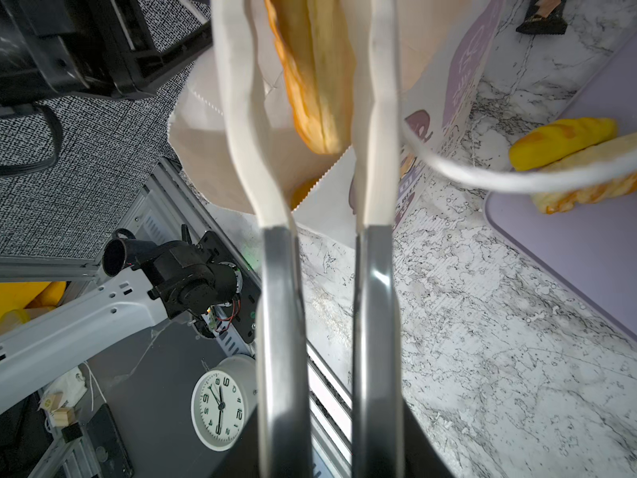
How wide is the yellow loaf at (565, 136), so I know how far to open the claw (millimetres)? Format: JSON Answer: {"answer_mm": 35}
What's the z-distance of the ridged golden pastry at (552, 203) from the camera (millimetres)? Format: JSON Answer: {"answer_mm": 284}
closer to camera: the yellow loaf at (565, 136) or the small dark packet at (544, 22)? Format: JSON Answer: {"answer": "yellow loaf"}
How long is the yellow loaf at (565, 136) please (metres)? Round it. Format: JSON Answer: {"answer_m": 0.11}
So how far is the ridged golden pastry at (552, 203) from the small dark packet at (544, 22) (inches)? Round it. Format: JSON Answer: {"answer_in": 9}
